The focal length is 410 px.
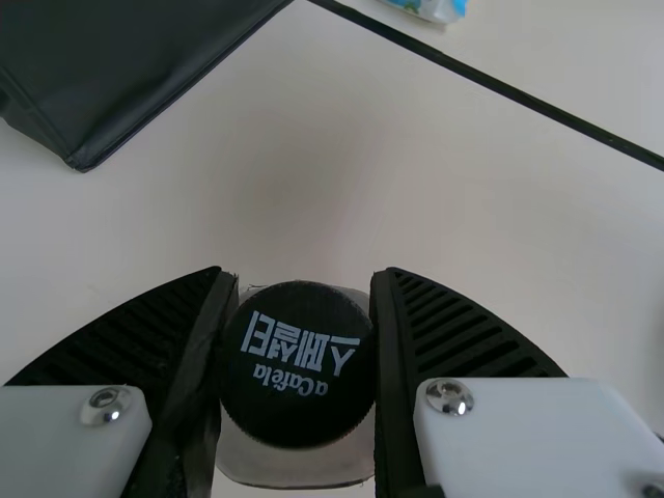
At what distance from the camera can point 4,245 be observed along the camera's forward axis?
0.282 m

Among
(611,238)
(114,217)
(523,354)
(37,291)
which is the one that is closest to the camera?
(523,354)

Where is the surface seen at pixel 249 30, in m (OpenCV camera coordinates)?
(-0.080, -0.206, 0.390)

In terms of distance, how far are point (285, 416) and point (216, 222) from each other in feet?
0.761

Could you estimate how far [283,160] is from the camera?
33.2 cm

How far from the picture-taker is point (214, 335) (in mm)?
97

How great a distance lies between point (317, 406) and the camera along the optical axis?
0.302 feet

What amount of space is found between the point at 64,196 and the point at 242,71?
18.4 cm

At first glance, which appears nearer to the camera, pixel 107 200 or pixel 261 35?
pixel 107 200

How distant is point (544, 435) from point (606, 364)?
0.279 metres

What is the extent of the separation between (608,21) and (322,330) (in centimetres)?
53.8

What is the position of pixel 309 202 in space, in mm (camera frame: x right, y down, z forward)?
(-18, -31, 318)

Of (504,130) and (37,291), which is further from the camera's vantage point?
(504,130)

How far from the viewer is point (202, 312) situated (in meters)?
0.101

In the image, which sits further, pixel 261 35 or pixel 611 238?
pixel 261 35

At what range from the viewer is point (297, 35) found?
394 millimetres

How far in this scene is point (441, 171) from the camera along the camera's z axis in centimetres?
34.0

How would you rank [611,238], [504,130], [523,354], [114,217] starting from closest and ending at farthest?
[523,354] → [114,217] → [611,238] → [504,130]

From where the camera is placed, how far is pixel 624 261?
31.8 cm

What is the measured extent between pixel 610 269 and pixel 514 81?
20.0cm

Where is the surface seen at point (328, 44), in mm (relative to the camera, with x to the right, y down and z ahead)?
(-4, -194, 393)

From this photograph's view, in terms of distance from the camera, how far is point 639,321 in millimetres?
297

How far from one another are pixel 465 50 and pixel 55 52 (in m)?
0.355
